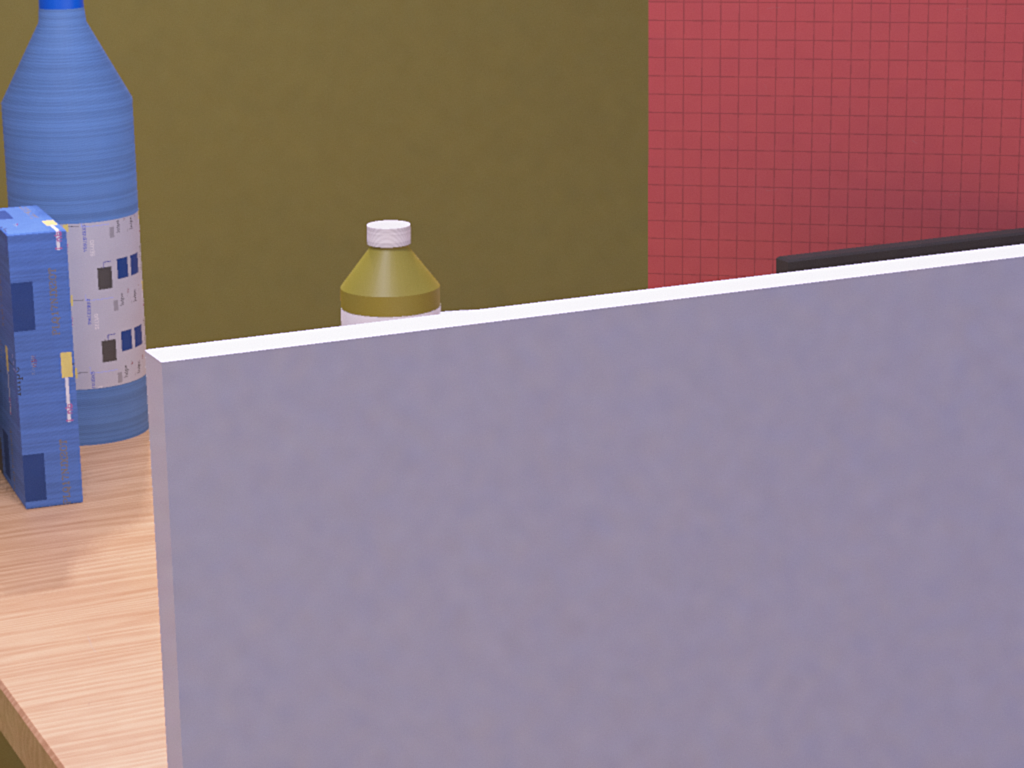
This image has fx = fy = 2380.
Q: the depth at the point at (967, 496) in m?
A: 1.02 m
Q: The bottle at (90, 199) from the box at (37, 362), distance in m?
A: 0.16 m
Q: Is the box at (37, 362) less than 3 m out from the lens? Answer yes or no.
A: yes
Q: The point at (146, 140) and the bottle at (90, 199): which is further from the camera?
A: the point at (146, 140)
Q: Tell me how far it is between the point at (377, 407) and the point at (109, 129). In m, please.
A: 0.76 m
Q: From this vantage point, how far off is the point at (377, 407) in m?
A: 0.89 m
